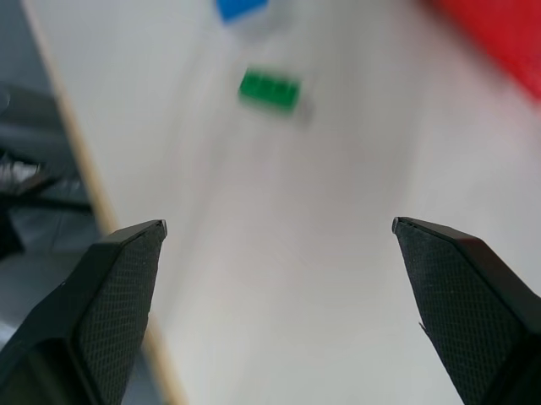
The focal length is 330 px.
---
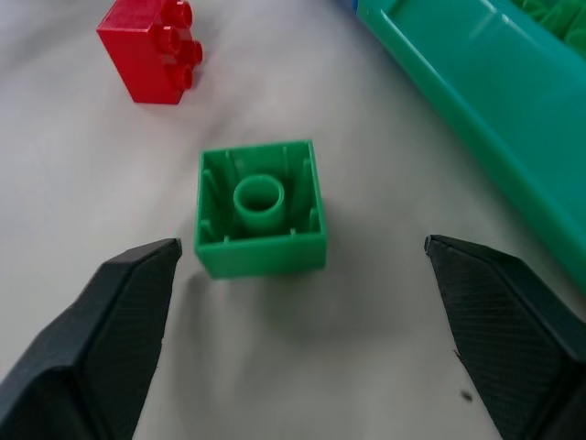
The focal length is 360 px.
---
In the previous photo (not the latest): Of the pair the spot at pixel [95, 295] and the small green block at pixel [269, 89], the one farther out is the small green block at pixel [269, 89].
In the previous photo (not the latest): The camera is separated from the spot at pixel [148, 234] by 0.09 m.
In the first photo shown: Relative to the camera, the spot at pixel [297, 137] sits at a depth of 0.19 m.
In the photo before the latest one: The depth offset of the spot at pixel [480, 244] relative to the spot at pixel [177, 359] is -0.09 m.
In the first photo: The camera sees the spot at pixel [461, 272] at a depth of 0.07 m.
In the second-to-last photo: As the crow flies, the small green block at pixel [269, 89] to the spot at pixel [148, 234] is 0.13 m.
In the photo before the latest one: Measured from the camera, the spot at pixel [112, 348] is 0.07 m away.
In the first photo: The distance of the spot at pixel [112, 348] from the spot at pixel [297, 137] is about 0.15 m.
